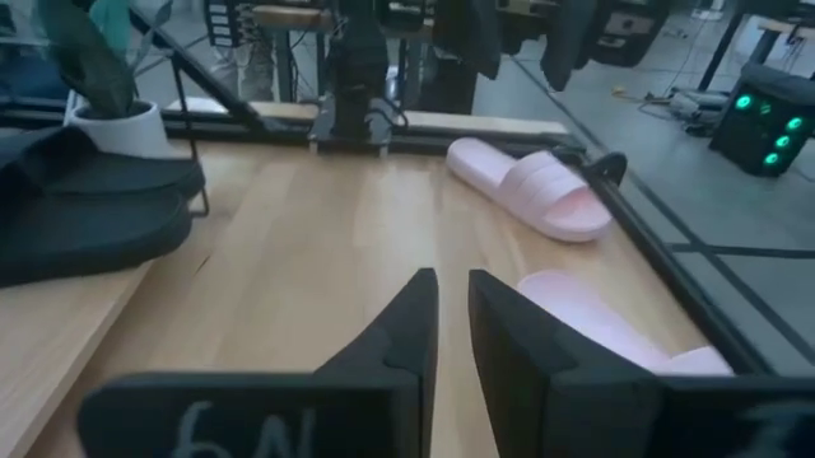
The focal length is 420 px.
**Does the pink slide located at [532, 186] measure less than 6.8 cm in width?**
no

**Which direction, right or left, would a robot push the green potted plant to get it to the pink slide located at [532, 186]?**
right

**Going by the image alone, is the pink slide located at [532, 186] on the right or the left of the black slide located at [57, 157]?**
right

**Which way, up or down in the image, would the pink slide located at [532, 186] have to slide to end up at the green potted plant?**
up

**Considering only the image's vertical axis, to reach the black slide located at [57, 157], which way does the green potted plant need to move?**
down

